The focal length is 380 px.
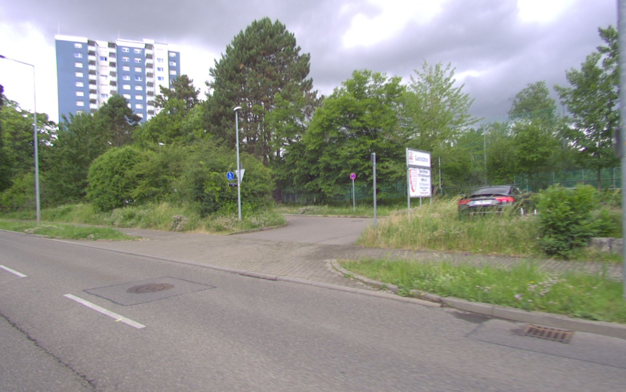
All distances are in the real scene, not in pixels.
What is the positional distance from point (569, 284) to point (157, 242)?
555 inches

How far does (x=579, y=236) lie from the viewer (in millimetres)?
8795

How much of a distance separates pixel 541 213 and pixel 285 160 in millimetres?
26294

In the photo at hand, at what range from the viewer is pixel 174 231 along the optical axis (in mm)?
20465

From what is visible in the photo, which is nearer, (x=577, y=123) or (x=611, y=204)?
(x=611, y=204)

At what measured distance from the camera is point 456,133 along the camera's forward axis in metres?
27.3

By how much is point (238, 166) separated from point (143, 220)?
8218 mm

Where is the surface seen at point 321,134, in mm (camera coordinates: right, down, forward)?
(683, -4784, 30907)

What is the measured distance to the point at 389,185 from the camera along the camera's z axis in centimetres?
2905

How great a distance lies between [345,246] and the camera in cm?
1249

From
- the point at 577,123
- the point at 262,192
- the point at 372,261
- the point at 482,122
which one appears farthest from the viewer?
the point at 482,122

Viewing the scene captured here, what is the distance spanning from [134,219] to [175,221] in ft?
17.0

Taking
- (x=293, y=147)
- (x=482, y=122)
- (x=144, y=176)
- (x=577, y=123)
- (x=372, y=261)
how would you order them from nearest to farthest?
(x=372, y=261) < (x=577, y=123) < (x=144, y=176) < (x=482, y=122) < (x=293, y=147)

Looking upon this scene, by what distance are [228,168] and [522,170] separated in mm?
19538

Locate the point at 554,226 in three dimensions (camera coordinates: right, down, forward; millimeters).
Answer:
(5673, 711, 9258)

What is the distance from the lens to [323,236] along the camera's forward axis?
1618 cm

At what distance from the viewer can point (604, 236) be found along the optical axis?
8703 millimetres

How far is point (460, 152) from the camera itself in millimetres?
26316

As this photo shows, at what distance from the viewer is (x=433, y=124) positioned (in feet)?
87.0

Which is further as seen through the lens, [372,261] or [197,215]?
[197,215]

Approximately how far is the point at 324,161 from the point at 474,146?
10.8 m

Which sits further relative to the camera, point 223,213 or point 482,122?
point 482,122

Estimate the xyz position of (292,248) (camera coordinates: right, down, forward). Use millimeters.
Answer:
(-706, 1701, 12617)
